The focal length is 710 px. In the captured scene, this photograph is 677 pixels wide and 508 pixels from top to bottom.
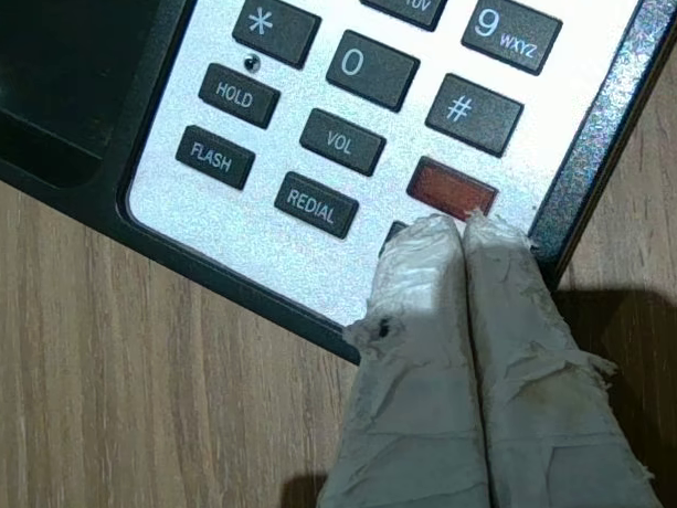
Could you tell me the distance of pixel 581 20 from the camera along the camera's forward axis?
0.12 metres

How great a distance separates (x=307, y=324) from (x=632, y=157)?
0.240 ft

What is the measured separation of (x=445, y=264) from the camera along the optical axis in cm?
10.2

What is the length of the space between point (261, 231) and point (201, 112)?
0.086ft

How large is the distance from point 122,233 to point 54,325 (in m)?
0.04

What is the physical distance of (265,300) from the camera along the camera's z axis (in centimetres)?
14.2

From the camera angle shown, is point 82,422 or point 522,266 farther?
point 82,422

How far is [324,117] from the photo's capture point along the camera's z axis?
134 millimetres

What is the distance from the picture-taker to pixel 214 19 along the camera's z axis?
0.458 ft

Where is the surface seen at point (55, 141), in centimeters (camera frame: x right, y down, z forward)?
(-6.2, -2.5, 16.2)

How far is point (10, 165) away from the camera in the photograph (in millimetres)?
157

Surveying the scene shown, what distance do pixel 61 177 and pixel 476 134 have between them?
88mm

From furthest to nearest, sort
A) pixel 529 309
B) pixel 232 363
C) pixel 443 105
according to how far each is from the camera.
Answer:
1. pixel 232 363
2. pixel 443 105
3. pixel 529 309

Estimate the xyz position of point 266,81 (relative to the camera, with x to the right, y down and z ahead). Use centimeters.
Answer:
(-1.3, -3.3, 13.8)

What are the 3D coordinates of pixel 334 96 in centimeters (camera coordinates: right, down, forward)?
(-0.1, -2.9, 13.4)

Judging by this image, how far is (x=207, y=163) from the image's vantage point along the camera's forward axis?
0.466 feet

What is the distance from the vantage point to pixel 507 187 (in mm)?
126

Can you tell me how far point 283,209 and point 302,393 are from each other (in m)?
0.04

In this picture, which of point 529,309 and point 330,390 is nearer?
point 529,309

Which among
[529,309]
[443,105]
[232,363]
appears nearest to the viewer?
[529,309]

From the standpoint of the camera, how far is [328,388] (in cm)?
15.1

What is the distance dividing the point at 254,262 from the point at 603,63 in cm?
7.4

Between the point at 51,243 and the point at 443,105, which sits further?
the point at 51,243
